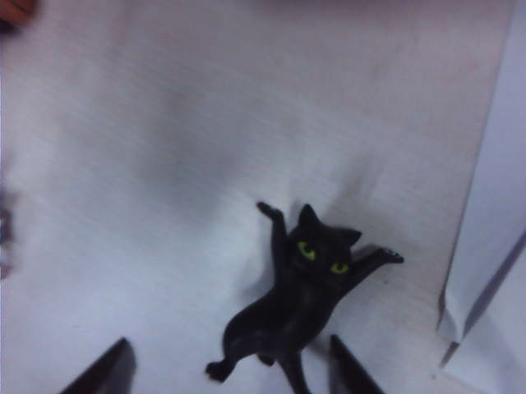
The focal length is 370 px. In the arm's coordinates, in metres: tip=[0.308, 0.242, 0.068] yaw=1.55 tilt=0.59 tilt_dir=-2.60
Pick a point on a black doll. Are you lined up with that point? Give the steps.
Black doll: pixel (316, 271)
Where the gripper would land: (250, 323)
Gap right in the image ≈ 0.019 m
Gap up in the image ≈ 0.017 m
Image right, in the arm's axes = (cos(yaw), sin(yaw)) = (cos(1.55), sin(1.55)) = (0.021, 1.000)
Image up, in the arm's axes = (-sin(yaw), cos(yaw)) = (-1.000, 0.021)
Move = gap right * image right + gap up * image up = 0.019 * (0.021, 1.000) + 0.017 * (-1.000, 0.021) = (-0.017, 0.019) m
Goal = tip + move = (0.308, 0.242) + (-0.017, 0.019) = (0.291, 0.261) m
Length of the move = sqrt((-0.017)^2 + 0.019^2) = 0.025 m
Lined up (within 0.02 m)? 0.025 >= 0.02, so no
